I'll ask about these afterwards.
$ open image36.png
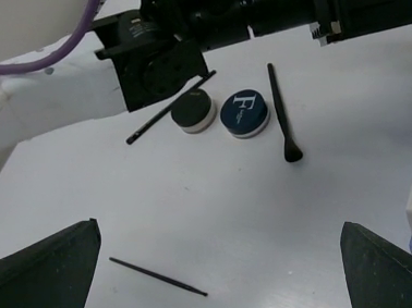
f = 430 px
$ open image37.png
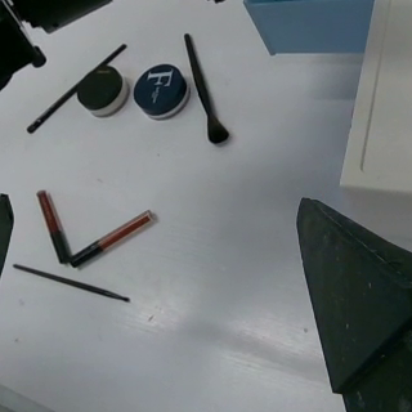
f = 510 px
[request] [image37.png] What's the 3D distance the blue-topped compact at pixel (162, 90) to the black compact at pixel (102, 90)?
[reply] approximately 8.9 cm
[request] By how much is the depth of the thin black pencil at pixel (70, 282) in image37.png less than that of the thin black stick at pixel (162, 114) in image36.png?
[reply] 12.5 cm
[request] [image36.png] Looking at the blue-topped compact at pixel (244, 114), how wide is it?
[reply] approximately 6.3 cm
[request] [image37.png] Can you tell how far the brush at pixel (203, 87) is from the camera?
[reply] approximately 58.1 cm
